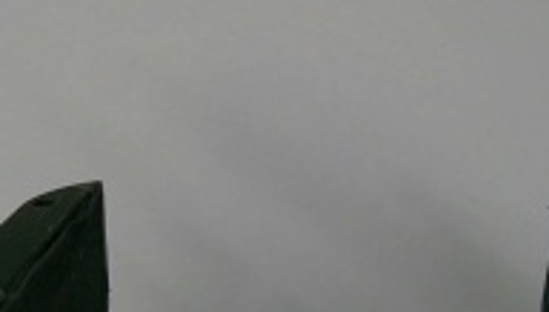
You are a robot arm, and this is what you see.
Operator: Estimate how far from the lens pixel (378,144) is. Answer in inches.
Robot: 7.3 in, roughly.
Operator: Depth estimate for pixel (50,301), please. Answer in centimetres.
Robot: It's about 7.3 cm away.
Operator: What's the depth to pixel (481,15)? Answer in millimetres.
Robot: 215 mm or so.
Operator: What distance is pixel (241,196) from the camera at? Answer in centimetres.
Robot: 17.5 cm.
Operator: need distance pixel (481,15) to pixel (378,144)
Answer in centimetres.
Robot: About 6.7 cm apart.
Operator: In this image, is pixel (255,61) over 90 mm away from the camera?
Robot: yes
